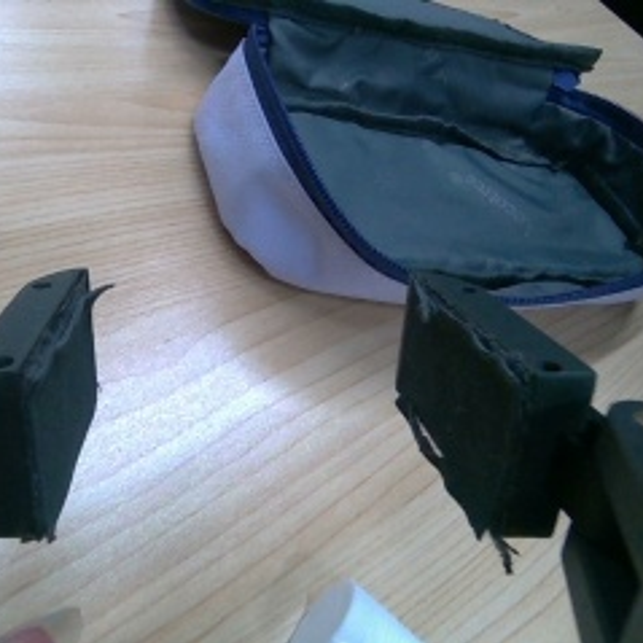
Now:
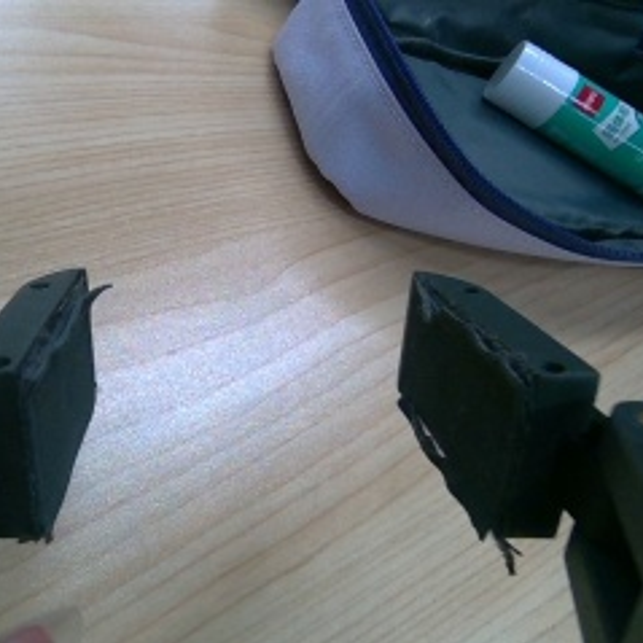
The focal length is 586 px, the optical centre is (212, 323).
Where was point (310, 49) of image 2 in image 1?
[222, 125]
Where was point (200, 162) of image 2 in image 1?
[118, 238]
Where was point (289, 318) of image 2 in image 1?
[202, 388]
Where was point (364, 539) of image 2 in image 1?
[270, 606]
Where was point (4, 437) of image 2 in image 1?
on the gripper
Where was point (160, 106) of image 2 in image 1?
[80, 185]
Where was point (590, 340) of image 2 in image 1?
hidden
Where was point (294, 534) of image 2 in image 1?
[199, 606]
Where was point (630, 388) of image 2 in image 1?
hidden
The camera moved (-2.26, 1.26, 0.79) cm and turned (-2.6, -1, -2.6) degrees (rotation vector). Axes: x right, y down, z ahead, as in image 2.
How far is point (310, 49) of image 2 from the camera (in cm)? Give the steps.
Match in image 1: (222, 125)
Lens distortion: small
Corrected for the turn = (222, 125) rotated by (2.6, 1, 2.6) degrees = (242, 96)
Disparity in x = 242 - 310 = -68 px
Pixels from centre = 242 - 212 = 30 px
Depth = (focal length * move right - pixels from centre * move ahead) / disparity = (586 * (-2.26) - 30 * 0.79) / (-68) = (-1324.36 - 23.7) / (-68) = -1348.06 / (-68) = 19.8 cm
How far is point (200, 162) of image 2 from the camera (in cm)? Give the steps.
Match in image 1: (118, 238)
Lens distortion: small
Corrected for the turn = (118, 238) rotated by (2.6, 1, 2.6) degrees = (132, 207)
Disparity in x = 132 - 200 = -68 px
Pixels from centre = 132 - 212 = -80 px
Depth = (focal length * move right - pixels from centre * move ahead) / disparity = (586 * (-2.26) - (-80) * 0.79) / (-68) = (-1324.36 - (-63.2)) / (-68) = -1261.16 / (-68) = 18.5 cm
